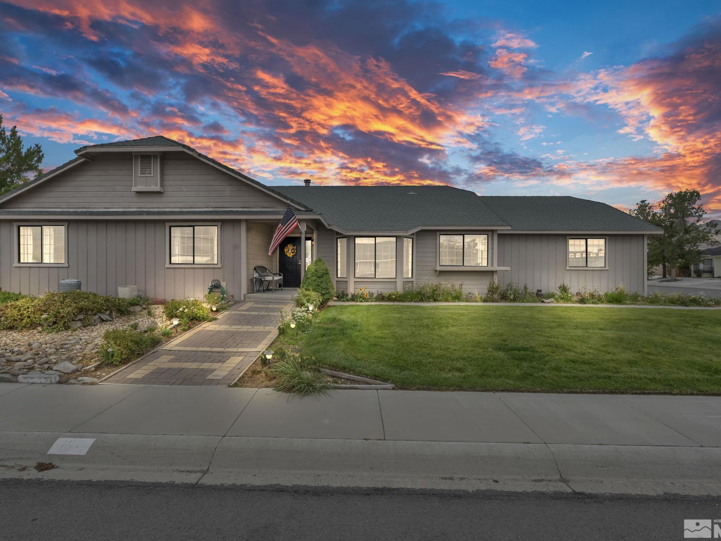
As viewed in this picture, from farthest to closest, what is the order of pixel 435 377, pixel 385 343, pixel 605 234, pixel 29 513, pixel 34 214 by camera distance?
pixel 605 234
pixel 34 214
pixel 385 343
pixel 435 377
pixel 29 513

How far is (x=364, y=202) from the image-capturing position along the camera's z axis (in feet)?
64.8

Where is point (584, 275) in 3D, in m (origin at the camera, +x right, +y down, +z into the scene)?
(10.32, 0.23, 17.70)

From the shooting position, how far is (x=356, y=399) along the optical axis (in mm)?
5472

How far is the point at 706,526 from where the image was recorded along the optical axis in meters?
3.04

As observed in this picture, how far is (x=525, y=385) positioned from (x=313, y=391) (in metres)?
3.36

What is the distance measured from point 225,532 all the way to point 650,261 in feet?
162

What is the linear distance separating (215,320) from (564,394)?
877 cm

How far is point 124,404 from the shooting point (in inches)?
203

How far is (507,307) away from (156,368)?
11291mm

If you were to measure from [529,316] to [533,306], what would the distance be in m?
2.85

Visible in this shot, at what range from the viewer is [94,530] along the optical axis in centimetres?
287

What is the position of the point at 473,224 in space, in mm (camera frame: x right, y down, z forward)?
(4828, -1960, 16395)

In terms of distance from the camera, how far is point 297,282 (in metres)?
18.5

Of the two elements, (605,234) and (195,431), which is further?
(605,234)

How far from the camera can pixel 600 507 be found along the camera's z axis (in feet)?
10.8

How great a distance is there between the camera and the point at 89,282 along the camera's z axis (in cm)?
1394

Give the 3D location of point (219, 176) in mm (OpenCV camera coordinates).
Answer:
(-5276, -3510, 14211)

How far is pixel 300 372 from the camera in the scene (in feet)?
20.0

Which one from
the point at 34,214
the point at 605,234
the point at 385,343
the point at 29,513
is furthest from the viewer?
the point at 605,234

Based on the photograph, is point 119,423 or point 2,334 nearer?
point 119,423

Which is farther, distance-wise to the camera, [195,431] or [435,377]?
[435,377]

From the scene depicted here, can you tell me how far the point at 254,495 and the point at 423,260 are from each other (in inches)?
558
